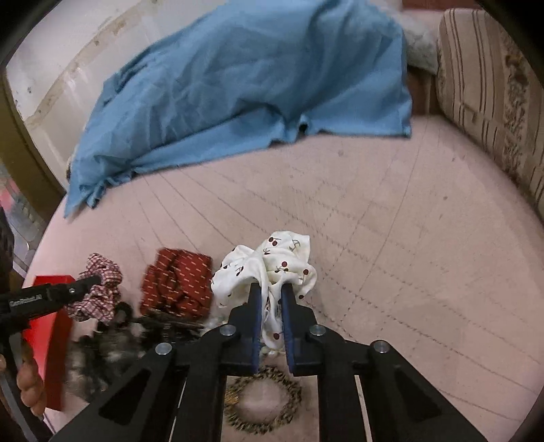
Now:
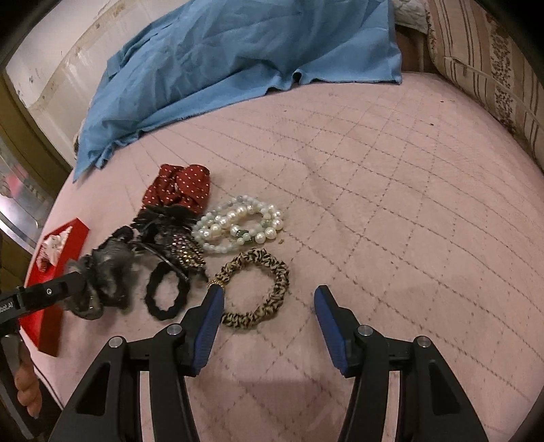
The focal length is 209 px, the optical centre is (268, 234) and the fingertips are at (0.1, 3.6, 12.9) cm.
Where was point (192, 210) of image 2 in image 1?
[198, 314]
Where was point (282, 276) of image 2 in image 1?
[295, 395]
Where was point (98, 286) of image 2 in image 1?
[107, 379]
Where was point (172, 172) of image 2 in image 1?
[171, 261]
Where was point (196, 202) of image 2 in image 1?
[201, 303]
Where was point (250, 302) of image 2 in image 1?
[264, 412]
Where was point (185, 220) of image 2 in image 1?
[191, 328]
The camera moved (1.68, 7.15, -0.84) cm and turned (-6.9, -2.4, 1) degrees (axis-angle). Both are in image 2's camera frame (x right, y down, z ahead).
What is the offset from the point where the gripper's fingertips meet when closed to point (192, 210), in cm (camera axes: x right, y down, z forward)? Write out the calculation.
Same point in image 1: (198, 314)
Lens distortion: too large to triangulate
Depth by eye ≈ 16.5 cm
Right of the camera ≈ -6.4 cm
Down from the camera ≈ -2.0 cm
Offset = (right, down, depth) - fingertips = (-6.4, -2.0, 16.5) - (0.1, 3.6, 12.9) = (-6.5, -5.6, 3.6) cm
Between the fingers? no
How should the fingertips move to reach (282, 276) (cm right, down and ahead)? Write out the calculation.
Same point in image 1: (295, 395)
Lens distortion: too large to triangulate
Depth by eye ≈ 13.5 cm
Right of the camera = (x - centre x) * depth / focal length = (282 - 268) * 13.5 / 209 = 0.9 cm
Down from the camera = (y - centre y) * depth / focal length = (276 - 234) * 13.5 / 209 = 2.7 cm
Offset = (right, down, depth) - fingertips = (0.9, 2.7, 13.5) - (0.1, 3.6, 12.9) = (0.8, -0.9, 0.6) cm
Between the fingers? maybe
